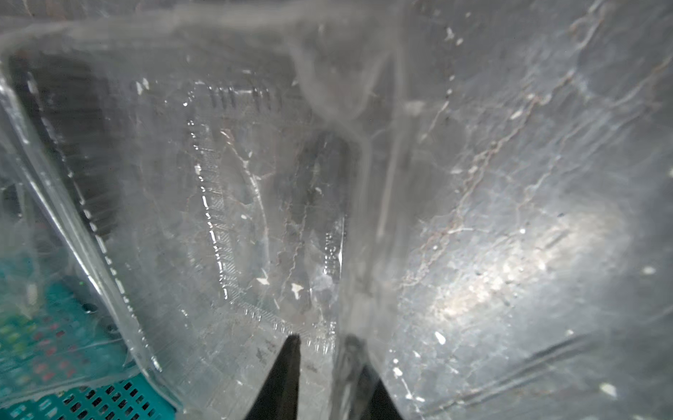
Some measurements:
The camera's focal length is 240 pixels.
How much more remote from the camera is the surface at x=68, y=379 than the surface at x=498, y=357?
a) 13.3 cm
b) 6.5 cm
a)
I'd like to know the distance between the surface at x=68, y=379 and the surface at x=498, y=357.
a) 25.0 cm
b) 15.5 cm
c) 40.3 cm
c)
Depth-wise, the surface at x=88, y=122 or the surface at x=247, y=36: which comes first?
a) the surface at x=247, y=36
b) the surface at x=88, y=122
a)
Give the depth of the surface at x=494, y=169 relative to the camera.
a) 9.0 cm
b) 5.4 cm
a)
Say the depth of the surface at x=546, y=151.
a) 3.9 cm
b) 8.3 cm
b)
Work out how far the surface at x=423, y=106 is from the camera's viewpoint.
a) 4.8 cm
b) 9.0 cm
b)
Estimate the real-world distance between the surface at x=88, y=122 and the surface at x=247, y=36.
a) 14.6 cm
b) 9.7 cm
a)
How far do you reckon the surface at x=423, y=106 is from the surface at x=494, y=169?
a) 2.3 cm
b) 3.3 cm
b)
